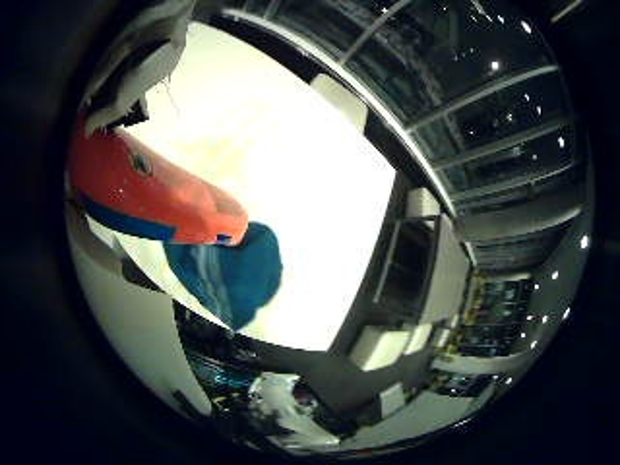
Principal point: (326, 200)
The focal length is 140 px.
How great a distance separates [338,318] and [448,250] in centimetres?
136.4

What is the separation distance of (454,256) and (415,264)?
24.60 inches

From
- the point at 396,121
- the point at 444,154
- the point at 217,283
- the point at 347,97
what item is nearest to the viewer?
the point at 217,283

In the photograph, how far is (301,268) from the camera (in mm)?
421

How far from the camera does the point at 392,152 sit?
2.061 meters

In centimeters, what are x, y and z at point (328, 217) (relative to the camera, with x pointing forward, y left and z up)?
(51.4, 0.4, -9.8)

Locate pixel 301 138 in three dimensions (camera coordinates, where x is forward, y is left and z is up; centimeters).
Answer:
(53.2, 10.7, 19.6)

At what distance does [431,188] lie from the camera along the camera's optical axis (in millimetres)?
2331

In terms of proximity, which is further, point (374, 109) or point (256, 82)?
point (374, 109)

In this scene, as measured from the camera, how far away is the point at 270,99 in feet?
1.635

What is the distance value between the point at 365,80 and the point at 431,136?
4.890 ft

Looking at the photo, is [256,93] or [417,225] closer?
[256,93]

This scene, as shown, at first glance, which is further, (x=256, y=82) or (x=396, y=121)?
(x=396, y=121)

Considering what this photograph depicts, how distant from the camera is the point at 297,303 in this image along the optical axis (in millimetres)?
381

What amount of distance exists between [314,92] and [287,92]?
5.90 inches

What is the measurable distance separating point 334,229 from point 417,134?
237.7 cm

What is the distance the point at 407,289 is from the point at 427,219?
1096 mm

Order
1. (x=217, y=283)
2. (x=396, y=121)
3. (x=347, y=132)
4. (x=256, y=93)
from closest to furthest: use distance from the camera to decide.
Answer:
(x=217, y=283) < (x=256, y=93) < (x=347, y=132) < (x=396, y=121)

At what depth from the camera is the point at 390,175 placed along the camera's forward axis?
780 mm

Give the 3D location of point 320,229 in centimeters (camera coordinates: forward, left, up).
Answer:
(48.7, 3.0, -13.3)

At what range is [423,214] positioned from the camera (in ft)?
5.205

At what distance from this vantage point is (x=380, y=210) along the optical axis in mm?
668

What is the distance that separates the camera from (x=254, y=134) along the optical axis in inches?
17.22
